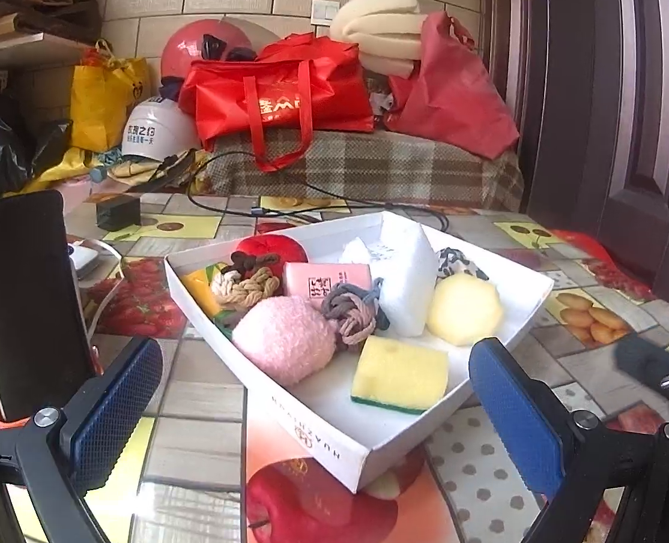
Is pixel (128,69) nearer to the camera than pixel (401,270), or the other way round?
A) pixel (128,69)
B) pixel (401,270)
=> B
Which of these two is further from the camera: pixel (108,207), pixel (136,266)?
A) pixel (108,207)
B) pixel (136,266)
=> A
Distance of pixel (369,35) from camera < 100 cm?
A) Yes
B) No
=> A
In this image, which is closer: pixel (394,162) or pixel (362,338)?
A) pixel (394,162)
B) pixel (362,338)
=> B
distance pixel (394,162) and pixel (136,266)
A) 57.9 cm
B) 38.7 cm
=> A
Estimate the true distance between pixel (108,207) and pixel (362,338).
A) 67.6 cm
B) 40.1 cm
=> B
